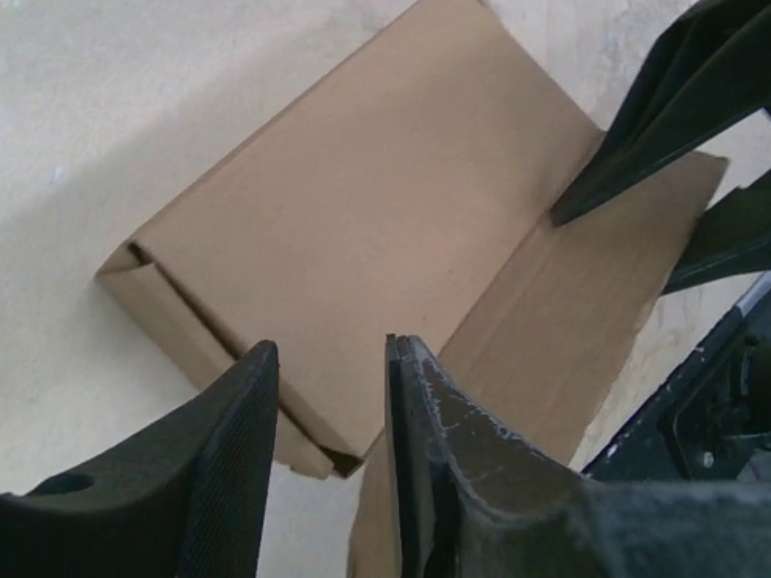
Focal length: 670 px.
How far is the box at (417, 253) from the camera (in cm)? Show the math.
Real size ~ 13.0 cm
Endpoints: (250, 137), (607, 385)
Size in pixels = sqrt((607 - 250)**2 + (385 - 137)**2) = 435 px
Depth = focal length * real size / size in pixels = 670 * 13.0 / 435 = 20.0 cm
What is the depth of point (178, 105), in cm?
25.0
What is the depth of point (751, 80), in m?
0.170
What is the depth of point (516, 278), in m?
0.234
